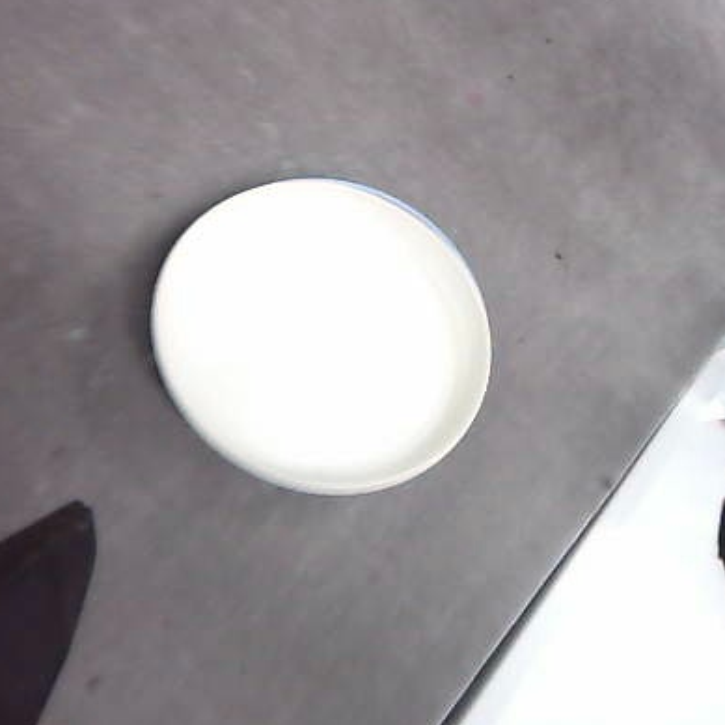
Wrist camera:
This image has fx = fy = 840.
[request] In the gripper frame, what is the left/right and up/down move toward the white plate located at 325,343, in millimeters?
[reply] 54 millimeters left; 125 millimeters down
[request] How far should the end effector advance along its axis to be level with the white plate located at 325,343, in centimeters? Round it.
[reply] 37 centimeters
